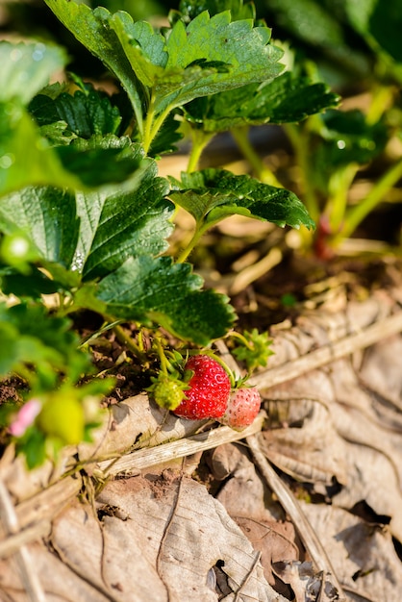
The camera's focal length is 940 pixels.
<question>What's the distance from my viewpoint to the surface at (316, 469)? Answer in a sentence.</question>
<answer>The scene depth at the surface at (316, 469) is 43.3 cm.</answer>
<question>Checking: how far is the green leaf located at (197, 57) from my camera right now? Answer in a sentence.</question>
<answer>The green leaf located at (197, 57) appears at a camera distance of 38.4 cm.</answer>
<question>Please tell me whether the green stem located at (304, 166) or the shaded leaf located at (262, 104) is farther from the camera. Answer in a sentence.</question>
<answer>From the camera's viewpoint, the farther of the green stem located at (304, 166) and the shaded leaf located at (262, 104) is the green stem.</answer>
